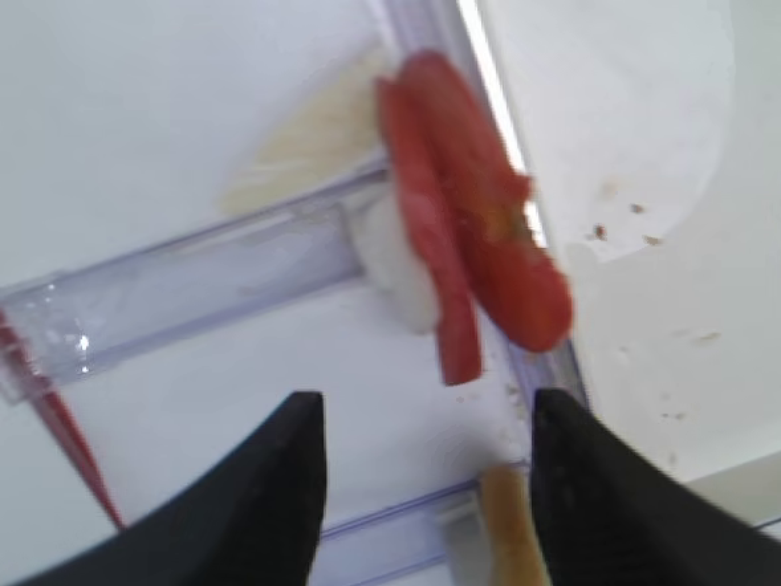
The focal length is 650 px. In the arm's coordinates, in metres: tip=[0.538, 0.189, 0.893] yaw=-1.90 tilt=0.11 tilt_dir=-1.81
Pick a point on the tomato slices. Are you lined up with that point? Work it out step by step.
Tomato slices: pixel (471, 272)
Going straight down, the gripper lands at: (400, 301)
Gap right in the image ≈ 0.020 m
Gap up in the image ≈ 0.008 m
Image right, in the arm's axes = (cos(yaw), sin(yaw)) = (cos(-1.90), sin(-1.90)) = (-0.323, -0.946)
Image up, in the arm's axes = (-sin(yaw), cos(yaw)) = (0.946, -0.323)
Move = gap right * image right + gap up * image up = 0.020 * (-0.323, -0.946) + 0.008 * (0.946, -0.323) = (0.001, -0.022) m
Target = tip + move = (0.538, 0.189) + (0.001, -0.022) = (0.539, 0.167) m
Length of the move = sqrt(0.001^2 + (-0.022)^2) = 0.022 m
Lined up (within 0.02 m)? 0.022 >= 0.02, so no
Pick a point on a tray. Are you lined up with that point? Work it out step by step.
Tray: pixel (623, 173)
Going straight down, the gripper lands at: (400, 301)
Gap right in the image ≈ 0.082 m
Gap up in the image ≈ 0.026 m
Image right, in the arm's axes = (cos(yaw), sin(yaw)) = (cos(-1.90), sin(-1.90)) = (-0.323, -0.946)
Image up, in the arm's axes = (-sin(yaw), cos(yaw)) = (0.946, -0.323)
Move = gap right * image right + gap up * image up = 0.082 * (-0.323, -0.946) + 0.026 * (0.946, -0.323) = (-0.002, -0.086) m
Target = tip + move = (0.538, 0.189) + (-0.002, -0.086) = (0.536, 0.103) m
Length of the move = sqrt((-0.002)^2 + (-0.086)^2) = 0.086 m
Lined up (within 0.02 m)? 0.086 >= 0.02, so no
